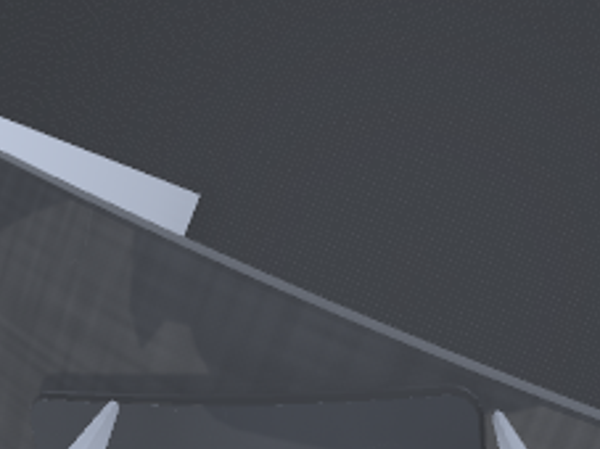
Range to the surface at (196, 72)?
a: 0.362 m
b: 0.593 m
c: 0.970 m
c
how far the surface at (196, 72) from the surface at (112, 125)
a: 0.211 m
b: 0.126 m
a
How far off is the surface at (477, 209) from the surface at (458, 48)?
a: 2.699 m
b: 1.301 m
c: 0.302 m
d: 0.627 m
c
